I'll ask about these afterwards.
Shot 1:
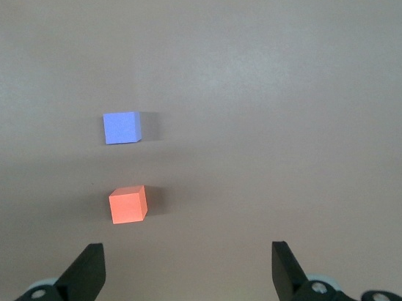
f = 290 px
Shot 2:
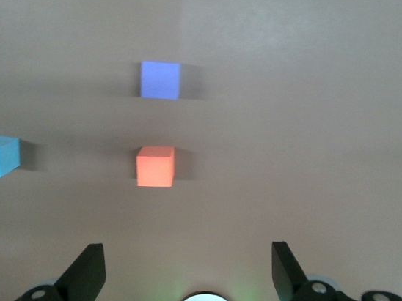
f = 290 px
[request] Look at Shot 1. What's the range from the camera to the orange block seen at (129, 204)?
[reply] 579 millimetres.
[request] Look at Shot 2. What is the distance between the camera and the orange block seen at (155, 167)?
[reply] 520 millimetres.
